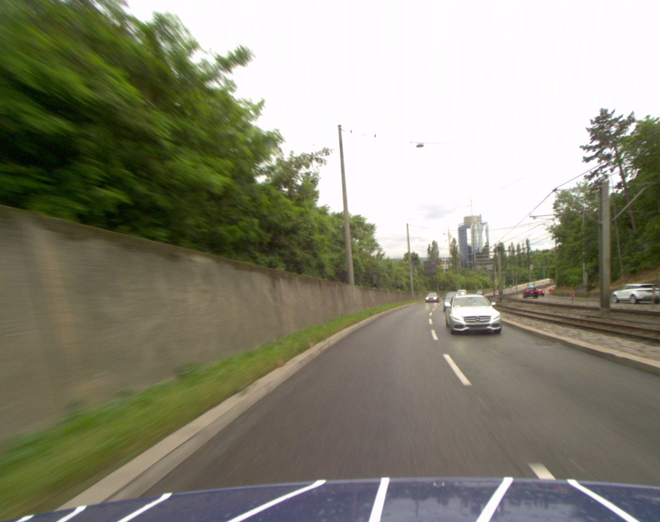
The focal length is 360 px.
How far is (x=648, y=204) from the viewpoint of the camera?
3625 centimetres

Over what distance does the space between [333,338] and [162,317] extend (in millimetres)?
7138

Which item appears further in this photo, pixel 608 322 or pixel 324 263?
pixel 324 263

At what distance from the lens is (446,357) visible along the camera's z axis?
8533 millimetres

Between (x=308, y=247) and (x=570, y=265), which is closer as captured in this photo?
(x=308, y=247)

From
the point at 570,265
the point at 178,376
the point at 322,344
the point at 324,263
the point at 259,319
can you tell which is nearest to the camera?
the point at 178,376

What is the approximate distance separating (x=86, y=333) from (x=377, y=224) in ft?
123

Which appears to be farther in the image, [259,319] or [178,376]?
[259,319]

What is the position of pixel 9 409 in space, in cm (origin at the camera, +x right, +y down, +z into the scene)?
(-294, 141, 381)

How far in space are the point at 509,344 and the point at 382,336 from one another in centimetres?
489

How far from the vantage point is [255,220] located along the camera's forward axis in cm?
1465

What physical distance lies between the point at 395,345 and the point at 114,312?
790cm

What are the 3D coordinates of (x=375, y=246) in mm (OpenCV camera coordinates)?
(4663, -1395, 35288)

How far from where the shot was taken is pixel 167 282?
6.59 metres

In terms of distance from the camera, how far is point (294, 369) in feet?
25.2

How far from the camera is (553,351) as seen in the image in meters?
8.40

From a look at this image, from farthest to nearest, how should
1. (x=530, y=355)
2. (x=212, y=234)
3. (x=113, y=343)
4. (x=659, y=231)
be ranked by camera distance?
(x=659, y=231) → (x=212, y=234) → (x=530, y=355) → (x=113, y=343)

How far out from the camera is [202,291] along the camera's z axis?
24.7 feet

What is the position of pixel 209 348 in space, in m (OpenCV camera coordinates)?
(-2.25, 1.71, 7.32)

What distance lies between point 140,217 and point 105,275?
396 centimetres

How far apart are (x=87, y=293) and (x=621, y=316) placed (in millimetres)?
19385

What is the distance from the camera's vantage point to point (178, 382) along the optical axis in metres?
6.08

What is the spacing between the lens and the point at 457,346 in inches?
403
